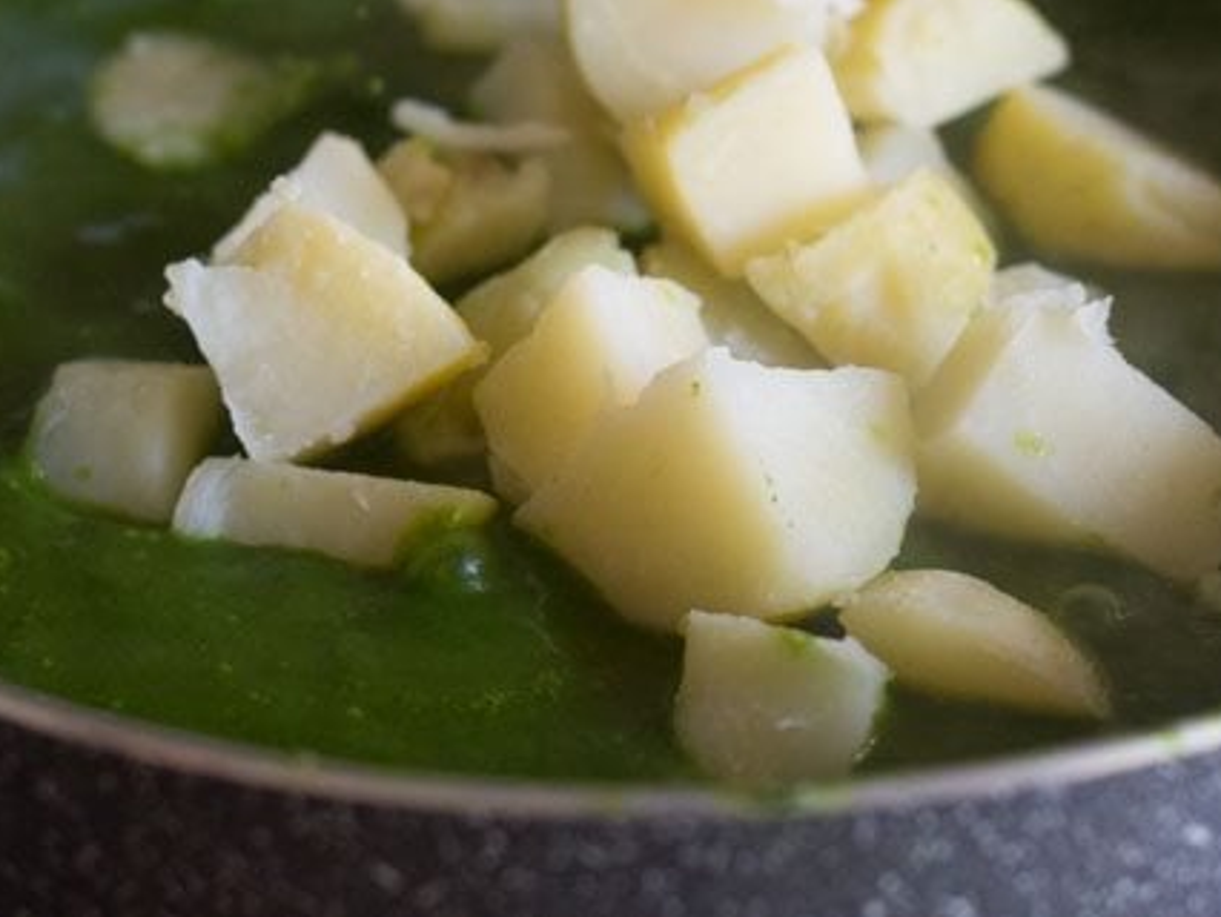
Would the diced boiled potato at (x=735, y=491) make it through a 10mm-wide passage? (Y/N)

N.

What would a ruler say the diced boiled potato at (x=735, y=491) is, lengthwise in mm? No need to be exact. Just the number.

35

